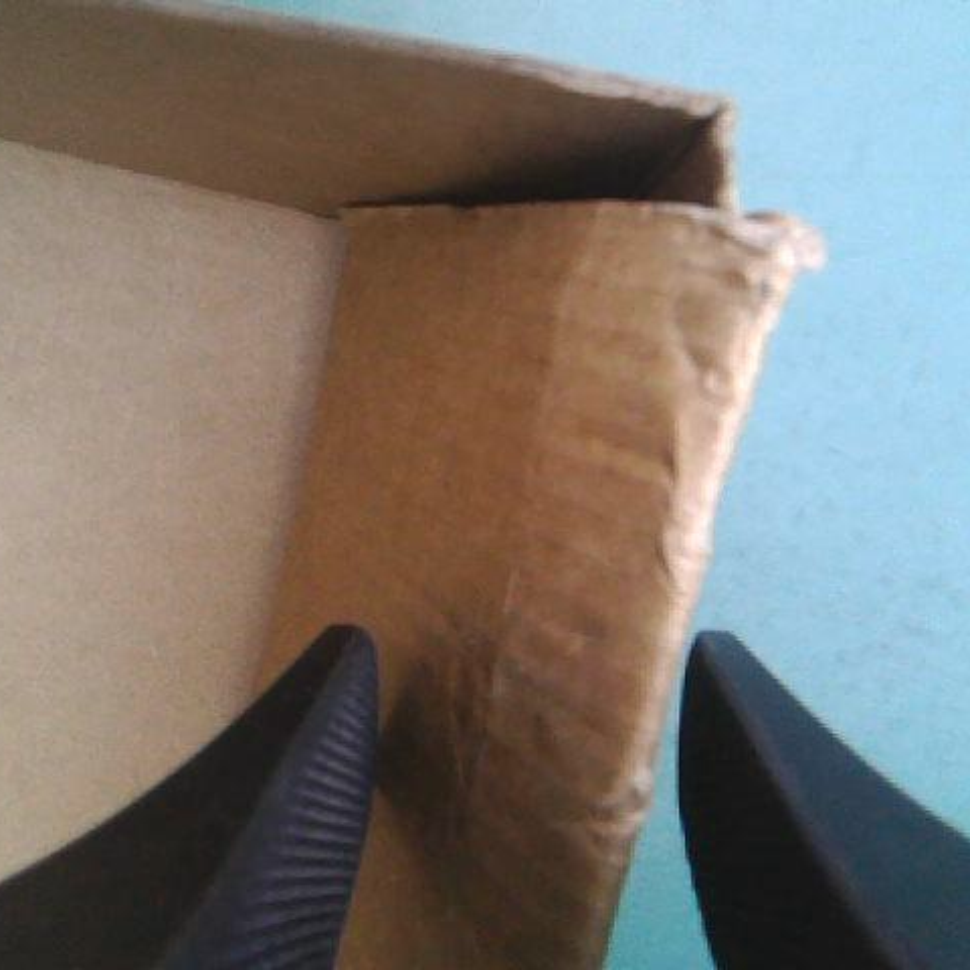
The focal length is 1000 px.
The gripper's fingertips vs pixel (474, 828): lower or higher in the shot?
higher
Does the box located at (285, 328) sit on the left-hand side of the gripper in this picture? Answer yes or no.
yes
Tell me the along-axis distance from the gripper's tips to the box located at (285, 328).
around 7.8 cm
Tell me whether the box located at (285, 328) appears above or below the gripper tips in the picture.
above
